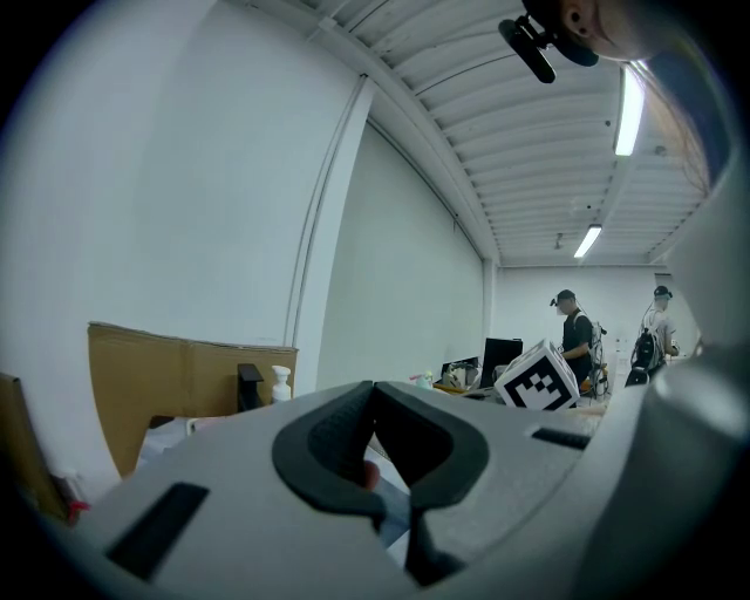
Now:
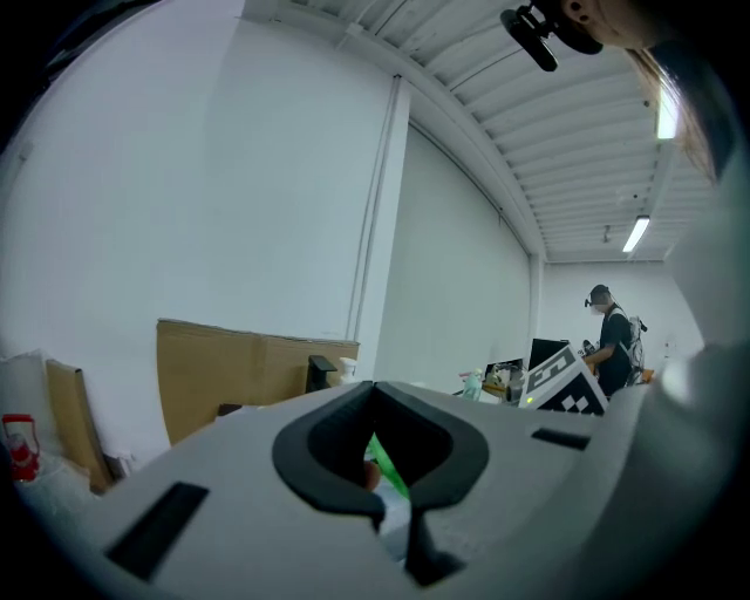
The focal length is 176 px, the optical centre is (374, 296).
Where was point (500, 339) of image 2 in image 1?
[454, 339]
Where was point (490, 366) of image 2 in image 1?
[446, 365]
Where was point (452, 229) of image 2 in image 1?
[406, 231]
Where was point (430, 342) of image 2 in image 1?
[382, 345]
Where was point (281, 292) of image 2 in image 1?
[210, 294]
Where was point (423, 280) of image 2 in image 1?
[373, 282]
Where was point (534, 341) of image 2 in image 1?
[488, 340]
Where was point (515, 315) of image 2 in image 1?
[468, 316]
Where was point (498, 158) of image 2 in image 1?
[457, 165]
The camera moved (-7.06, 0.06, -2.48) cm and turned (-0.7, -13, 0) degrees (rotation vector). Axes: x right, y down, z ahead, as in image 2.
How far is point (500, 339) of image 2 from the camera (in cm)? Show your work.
Match in image 1: (454, 339)
Lens distortion: too large to triangulate
Estimated depth: about 194.5 cm
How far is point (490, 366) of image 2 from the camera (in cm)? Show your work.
Match in image 1: (446, 365)
Lens distortion: too large to triangulate
Estimated depth: about 179.2 cm
